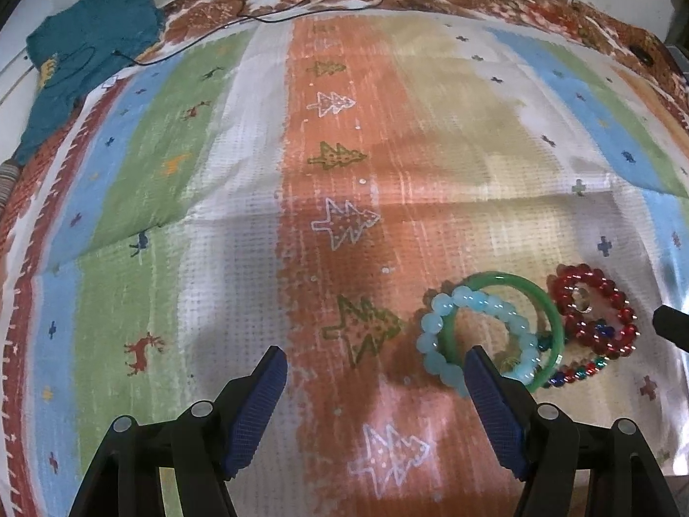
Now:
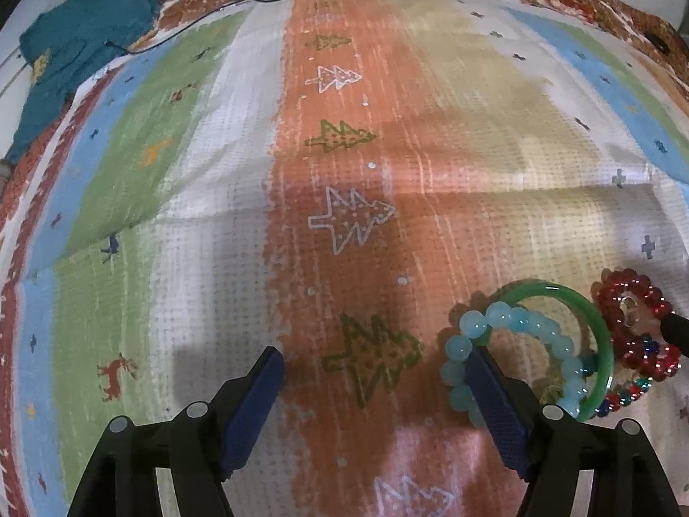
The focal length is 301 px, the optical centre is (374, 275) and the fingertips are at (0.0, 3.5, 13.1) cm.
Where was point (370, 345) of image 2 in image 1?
[360, 320]
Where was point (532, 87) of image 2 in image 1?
[504, 108]
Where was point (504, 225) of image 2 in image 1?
[468, 228]
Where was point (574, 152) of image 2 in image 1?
[536, 166]
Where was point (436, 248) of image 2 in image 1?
[412, 246]
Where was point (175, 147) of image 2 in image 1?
[194, 161]
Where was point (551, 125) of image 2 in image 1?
[517, 143]
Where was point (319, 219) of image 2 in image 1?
[320, 224]
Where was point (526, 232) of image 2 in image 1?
[487, 234]
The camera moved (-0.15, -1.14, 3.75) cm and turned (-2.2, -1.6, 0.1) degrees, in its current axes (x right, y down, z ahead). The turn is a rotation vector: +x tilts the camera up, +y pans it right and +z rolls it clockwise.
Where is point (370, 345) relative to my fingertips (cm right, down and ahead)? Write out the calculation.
In image 1: (360, 320)
Lens distortion: small
With the camera's turn undone = (360, 320) rotated by (2.2, 1.6, -0.1) degrees = (369, 308)
Disparity in y = 308 - 345 = -37 px
Pixels from centre = 308 - 275 = 33 px
Depth = (focal length * move down - pixels from centre * move ahead) / disparity = (301 * (-1.14) - 33 * 3.75) / (-37) = (-343.14 - 123.75) / (-37) = -466.89 / (-37) = 12.6 cm
Right of the camera = (x - centre x) * depth / focal length = (370 - 374) * 12.6 / 301 = -0.2 cm
Down from the camera = (y - centre y) * depth / focal length = (345 - 275) * 12.6 / 301 = 2.9 cm
From the fingertips = (right, down, depth) - fingertips = (-0.2, 2.9, 12.6) - (0.0, 3.5, 13.1) = (-0.2, -0.6, -0.5) cm
Between the fingers? yes
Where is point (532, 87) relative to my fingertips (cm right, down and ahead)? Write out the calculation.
In image 1: (504, 108)
Lens distortion: too large to triangulate
Depth by eye: about 19.5 cm
Right of the camera: about 13.6 cm
Down from the camera: about -16.3 cm
From the fingertips = (right, down, depth) - fingertips = (13.6, -16.3, 19.5) - (0.0, 3.5, 13.1) = (13.6, -19.8, 6.4) cm
Between the fingers? no
